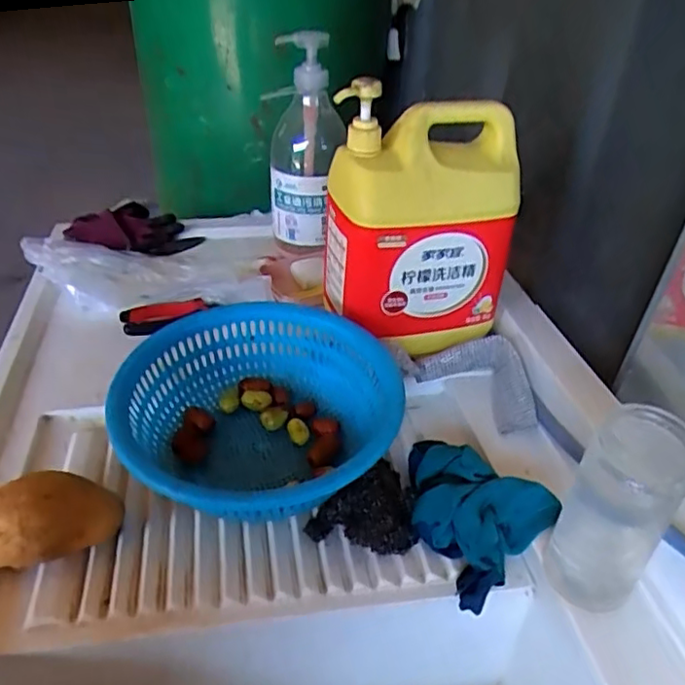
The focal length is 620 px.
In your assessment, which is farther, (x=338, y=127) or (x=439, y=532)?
(x=338, y=127)

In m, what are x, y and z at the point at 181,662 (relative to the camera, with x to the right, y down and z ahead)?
(-0.128, 0.253, 0.488)

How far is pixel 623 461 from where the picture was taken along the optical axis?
0.426 meters

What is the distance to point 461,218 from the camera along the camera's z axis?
2.109 ft

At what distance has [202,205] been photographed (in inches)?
68.87

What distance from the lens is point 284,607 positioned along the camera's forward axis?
49.0 centimetres

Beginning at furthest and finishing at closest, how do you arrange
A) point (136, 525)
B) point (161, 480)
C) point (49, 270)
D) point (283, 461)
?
point (49, 270), point (283, 461), point (136, 525), point (161, 480)

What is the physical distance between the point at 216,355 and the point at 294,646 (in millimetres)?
301

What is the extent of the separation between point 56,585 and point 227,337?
289 millimetres

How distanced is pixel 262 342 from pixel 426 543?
0.913 feet

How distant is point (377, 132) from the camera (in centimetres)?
61.4

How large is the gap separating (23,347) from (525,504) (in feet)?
2.024

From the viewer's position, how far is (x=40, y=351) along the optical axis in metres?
0.755

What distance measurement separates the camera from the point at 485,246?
66.7cm

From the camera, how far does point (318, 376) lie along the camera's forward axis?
0.673 m

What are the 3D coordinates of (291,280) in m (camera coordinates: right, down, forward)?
(-0.071, -0.086, 0.860)

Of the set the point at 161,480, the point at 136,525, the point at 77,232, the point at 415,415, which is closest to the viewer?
the point at 161,480

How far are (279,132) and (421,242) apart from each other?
334 mm

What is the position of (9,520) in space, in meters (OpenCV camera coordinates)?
(-0.249, 0.133, 0.460)

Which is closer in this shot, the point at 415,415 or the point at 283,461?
the point at 283,461

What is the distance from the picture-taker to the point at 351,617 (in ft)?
1.656

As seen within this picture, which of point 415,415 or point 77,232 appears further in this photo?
point 77,232

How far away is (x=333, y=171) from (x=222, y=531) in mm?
395
